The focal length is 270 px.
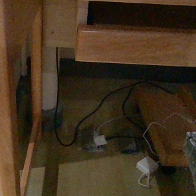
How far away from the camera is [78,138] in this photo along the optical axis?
110.0cm

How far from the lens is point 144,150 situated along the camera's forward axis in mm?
1098

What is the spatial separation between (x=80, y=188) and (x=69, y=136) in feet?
0.81

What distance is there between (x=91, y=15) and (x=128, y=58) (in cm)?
7.5

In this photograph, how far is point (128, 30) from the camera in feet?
1.12

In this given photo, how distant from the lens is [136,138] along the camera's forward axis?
1145 mm

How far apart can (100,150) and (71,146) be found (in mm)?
115

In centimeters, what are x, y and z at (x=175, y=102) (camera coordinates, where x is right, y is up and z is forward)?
(34.3, -1.9, 126.2)

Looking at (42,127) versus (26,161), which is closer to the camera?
(26,161)

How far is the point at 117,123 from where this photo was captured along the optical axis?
121.3cm

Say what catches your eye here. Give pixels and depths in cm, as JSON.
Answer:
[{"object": "white adapter", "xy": [148, 166], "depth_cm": 100.9}]

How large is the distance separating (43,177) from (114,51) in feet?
2.29

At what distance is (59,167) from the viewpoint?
3.173 ft

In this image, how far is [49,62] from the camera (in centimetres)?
94.8

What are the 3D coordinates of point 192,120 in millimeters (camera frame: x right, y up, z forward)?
(382, -90, 1160)

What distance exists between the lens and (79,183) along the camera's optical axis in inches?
36.56

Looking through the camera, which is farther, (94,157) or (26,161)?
(94,157)
